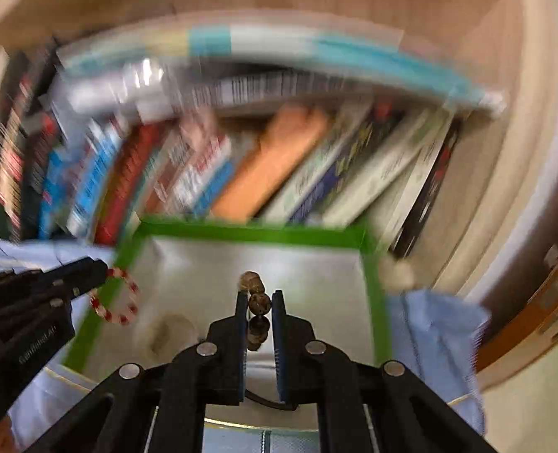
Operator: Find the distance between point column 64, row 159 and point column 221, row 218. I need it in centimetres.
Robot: 20.7
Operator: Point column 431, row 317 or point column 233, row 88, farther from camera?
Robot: point column 431, row 317
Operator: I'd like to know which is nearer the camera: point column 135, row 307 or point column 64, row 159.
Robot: point column 64, row 159
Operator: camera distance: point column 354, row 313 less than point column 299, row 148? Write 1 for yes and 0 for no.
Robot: 0
